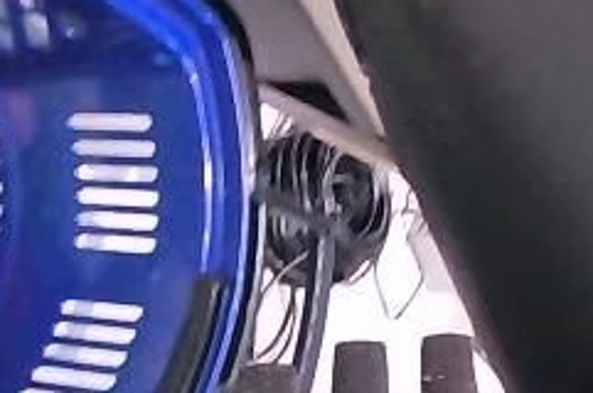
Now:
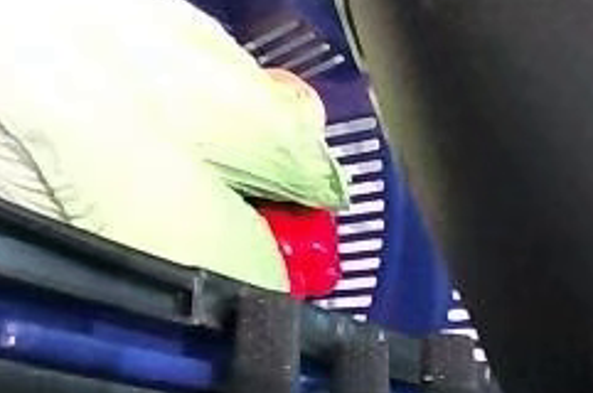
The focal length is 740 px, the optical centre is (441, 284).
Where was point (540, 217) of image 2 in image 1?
on the gripper
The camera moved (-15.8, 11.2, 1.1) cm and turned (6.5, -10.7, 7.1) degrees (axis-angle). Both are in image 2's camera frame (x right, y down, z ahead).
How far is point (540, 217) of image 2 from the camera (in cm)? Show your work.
In image 1: it moves with the camera, so can't triangulate
Depth ≈ 5.7 cm
